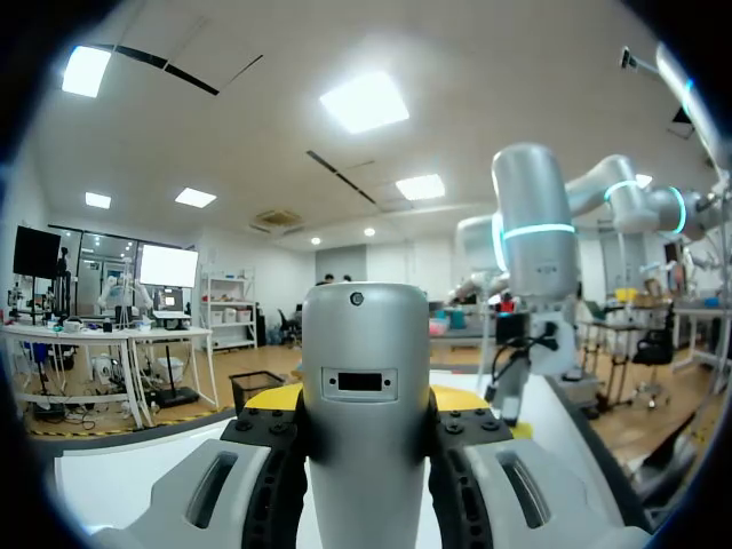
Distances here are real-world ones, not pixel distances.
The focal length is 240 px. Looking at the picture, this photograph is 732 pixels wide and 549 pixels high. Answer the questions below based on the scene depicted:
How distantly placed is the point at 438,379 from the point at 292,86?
85.18 inches

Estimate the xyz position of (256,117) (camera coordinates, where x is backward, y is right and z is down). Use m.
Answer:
(-1.669, -1.062, -1.535)

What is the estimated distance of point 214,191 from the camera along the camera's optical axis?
9.467 ft

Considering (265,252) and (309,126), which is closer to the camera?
(309,126)

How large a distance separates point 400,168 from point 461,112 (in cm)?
119.2

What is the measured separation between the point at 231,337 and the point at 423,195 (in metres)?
4.577

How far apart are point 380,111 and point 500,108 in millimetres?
1109

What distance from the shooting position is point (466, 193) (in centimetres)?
336.8

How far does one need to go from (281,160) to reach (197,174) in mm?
1243

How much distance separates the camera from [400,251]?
563.8 centimetres

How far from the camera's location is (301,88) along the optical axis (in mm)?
1432

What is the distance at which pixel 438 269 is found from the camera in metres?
5.322

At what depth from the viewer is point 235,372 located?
9.334 ft

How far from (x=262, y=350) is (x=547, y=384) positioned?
4.946 meters

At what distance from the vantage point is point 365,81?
1339mm

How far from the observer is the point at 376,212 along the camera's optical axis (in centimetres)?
420.5

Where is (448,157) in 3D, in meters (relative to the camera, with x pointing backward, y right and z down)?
(-2.473, 0.908, -1.478)

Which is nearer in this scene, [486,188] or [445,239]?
[486,188]

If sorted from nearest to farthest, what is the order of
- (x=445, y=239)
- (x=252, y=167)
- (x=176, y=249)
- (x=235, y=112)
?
(x=235, y=112) < (x=176, y=249) < (x=252, y=167) < (x=445, y=239)

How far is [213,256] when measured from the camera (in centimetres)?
425.7

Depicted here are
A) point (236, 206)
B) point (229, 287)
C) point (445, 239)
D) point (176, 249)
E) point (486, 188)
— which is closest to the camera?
point (176, 249)

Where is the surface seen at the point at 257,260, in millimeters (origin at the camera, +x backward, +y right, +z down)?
(-5177, -2635, -527)

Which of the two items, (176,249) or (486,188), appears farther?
(486,188)
